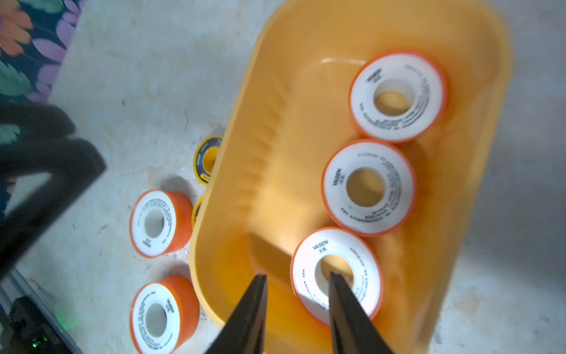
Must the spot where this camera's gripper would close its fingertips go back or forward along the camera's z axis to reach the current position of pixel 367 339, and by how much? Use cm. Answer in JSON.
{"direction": "back", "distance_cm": 3.6}

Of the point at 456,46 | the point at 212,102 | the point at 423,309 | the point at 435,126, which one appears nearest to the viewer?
the point at 423,309

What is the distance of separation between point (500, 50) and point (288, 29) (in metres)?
0.136

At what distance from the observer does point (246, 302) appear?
2.86 inches

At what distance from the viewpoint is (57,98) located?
36.0 cm

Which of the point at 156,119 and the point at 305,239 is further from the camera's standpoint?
the point at 156,119

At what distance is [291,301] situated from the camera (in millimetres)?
172

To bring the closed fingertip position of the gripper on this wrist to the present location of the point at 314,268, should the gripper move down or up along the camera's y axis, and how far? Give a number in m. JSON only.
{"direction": "down", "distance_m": 0.020}

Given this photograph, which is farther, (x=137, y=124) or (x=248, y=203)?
(x=137, y=124)

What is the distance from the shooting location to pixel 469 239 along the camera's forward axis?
15.4 centimetres

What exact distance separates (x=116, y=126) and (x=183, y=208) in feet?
0.629

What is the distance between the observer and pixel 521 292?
0.141 metres

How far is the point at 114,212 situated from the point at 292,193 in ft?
0.867

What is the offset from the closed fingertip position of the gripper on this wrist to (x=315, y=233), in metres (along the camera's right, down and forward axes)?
(0.021, -0.005, 0.066)

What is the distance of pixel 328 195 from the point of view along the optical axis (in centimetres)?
16.1

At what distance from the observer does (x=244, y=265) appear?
0.613 feet

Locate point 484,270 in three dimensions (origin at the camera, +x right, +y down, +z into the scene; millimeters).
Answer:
(146, 69, 149)

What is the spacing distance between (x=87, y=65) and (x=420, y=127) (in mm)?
511

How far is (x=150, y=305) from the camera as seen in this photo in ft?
0.691

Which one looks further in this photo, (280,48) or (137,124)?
(137,124)

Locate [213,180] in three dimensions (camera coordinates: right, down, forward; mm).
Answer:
(-58, 6, 152)

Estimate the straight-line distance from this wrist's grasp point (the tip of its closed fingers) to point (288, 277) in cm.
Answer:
9.8

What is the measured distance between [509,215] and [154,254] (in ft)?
1.061

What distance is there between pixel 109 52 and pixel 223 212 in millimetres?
361

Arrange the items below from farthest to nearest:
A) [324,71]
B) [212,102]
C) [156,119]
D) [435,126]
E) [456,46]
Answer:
[156,119] > [212,102] > [324,71] > [435,126] > [456,46]

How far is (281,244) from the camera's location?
0.192 metres

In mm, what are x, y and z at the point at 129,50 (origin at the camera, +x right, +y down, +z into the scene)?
(-253, -181, 312)
